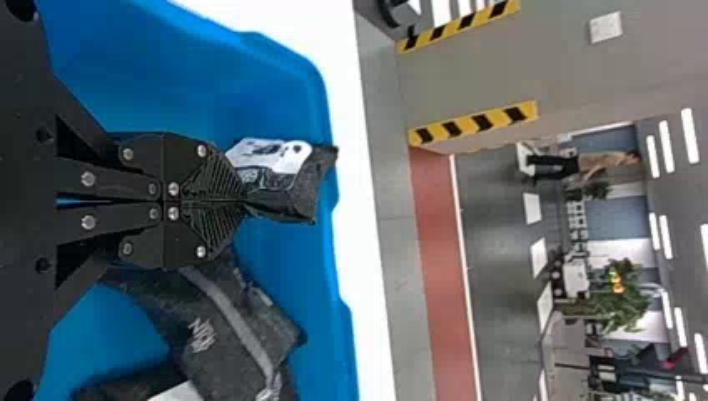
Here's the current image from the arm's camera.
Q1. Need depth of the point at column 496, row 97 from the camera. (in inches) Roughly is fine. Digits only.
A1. 84

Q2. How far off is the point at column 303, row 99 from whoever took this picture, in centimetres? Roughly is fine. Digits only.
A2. 30

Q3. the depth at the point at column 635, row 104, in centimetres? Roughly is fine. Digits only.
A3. 198

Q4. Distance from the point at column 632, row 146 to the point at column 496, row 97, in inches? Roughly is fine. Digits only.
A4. 446

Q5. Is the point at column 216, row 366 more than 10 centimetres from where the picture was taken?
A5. Yes

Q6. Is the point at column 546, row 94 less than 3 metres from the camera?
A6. Yes

